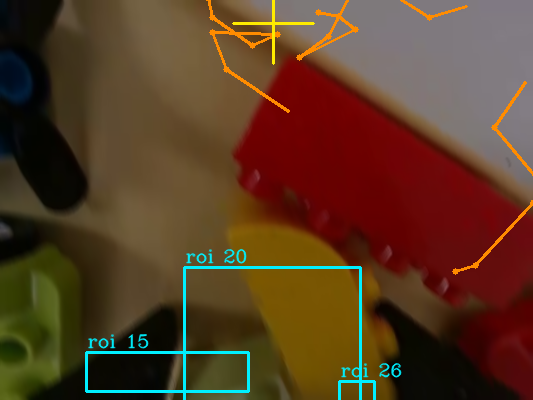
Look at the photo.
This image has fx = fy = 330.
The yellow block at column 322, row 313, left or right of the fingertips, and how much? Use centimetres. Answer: About 1.0 cm to the right.
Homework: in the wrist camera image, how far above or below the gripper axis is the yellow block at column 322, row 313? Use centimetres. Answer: Looks like 2.0 cm up.
